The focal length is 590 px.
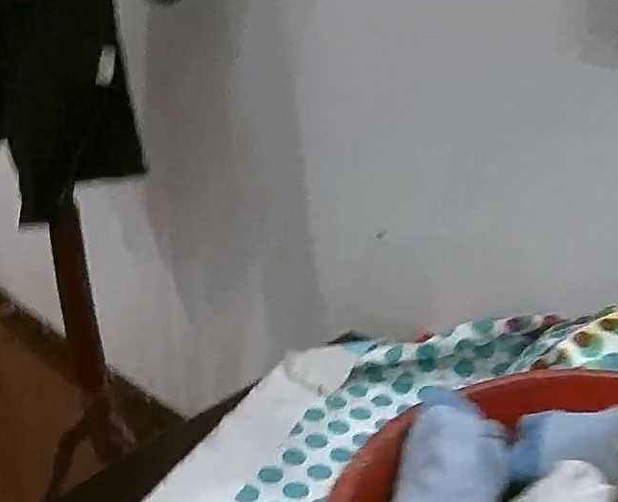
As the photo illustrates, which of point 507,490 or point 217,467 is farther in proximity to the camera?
point 217,467

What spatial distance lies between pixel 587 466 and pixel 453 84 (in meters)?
0.493

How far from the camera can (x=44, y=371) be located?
5.427 ft

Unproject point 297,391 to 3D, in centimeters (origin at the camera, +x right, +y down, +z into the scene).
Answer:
(-1.4, 15.9, 66.3)

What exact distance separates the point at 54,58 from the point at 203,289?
0.533m

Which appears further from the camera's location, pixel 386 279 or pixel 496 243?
pixel 386 279

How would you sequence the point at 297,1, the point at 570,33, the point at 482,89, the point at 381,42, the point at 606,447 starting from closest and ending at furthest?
1. the point at 606,447
2. the point at 570,33
3. the point at 482,89
4. the point at 381,42
5. the point at 297,1

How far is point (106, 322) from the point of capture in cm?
138.4

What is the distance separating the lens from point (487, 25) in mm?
586

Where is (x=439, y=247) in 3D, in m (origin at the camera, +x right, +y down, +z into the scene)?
(0.154, -0.006, 0.694)

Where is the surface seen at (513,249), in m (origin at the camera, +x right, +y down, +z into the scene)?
(0.225, -0.006, 0.626)

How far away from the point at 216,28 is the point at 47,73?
0.322 metres

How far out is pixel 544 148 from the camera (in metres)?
0.576

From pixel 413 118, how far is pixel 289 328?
39.5 centimetres

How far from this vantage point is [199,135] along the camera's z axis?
95.9cm

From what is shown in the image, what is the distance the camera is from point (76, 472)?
1.033 meters

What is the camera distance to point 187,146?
98.5cm

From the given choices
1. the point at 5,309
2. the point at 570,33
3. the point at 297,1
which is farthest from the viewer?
the point at 5,309

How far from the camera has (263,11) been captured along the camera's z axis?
2.625 ft

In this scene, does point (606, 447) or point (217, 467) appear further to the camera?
point (217, 467)

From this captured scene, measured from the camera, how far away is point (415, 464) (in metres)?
0.257

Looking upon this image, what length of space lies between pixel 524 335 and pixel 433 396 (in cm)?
34.4

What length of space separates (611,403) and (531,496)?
144 mm
